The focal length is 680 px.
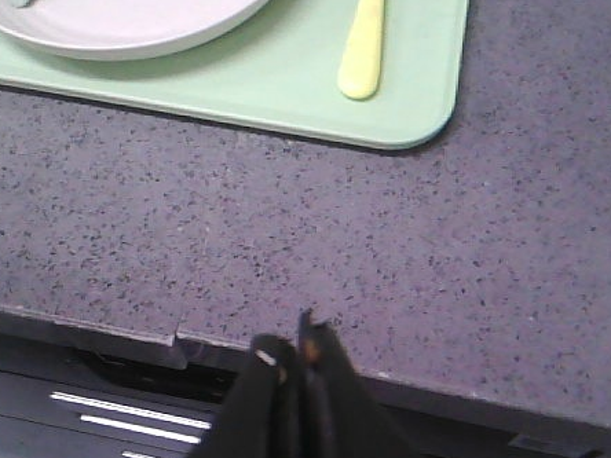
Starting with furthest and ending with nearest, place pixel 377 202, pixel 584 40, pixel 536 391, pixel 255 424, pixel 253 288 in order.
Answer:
1. pixel 584 40
2. pixel 377 202
3. pixel 253 288
4. pixel 536 391
5. pixel 255 424

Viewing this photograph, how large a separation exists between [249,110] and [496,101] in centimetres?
13.6

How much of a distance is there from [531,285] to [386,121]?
0.113 meters

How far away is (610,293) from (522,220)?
5.1cm

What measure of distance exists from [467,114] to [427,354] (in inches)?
5.46

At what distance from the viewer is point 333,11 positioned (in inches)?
16.04

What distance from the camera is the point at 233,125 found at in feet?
1.216

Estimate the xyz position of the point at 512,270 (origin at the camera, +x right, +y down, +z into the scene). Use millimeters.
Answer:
(98, 19, 327)

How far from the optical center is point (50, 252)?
0.333 metres

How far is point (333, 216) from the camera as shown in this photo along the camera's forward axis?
34.2cm

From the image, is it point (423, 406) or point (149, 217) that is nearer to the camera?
point (423, 406)

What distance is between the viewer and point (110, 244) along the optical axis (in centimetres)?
33.5

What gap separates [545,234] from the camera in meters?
0.336

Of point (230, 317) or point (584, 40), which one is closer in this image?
point (230, 317)

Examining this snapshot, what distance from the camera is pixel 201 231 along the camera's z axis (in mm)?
338

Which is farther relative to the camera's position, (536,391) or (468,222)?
(468,222)

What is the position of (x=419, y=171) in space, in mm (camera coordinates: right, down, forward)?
(59, -30, 354)

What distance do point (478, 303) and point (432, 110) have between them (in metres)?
0.110

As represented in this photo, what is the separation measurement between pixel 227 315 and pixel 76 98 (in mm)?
162

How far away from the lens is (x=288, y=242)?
33.5 cm

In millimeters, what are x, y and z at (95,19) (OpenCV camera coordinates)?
(-127, -127, 404)

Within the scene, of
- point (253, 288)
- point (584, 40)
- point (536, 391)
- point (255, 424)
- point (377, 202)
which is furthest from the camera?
point (584, 40)

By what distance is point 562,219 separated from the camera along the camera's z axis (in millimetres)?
339
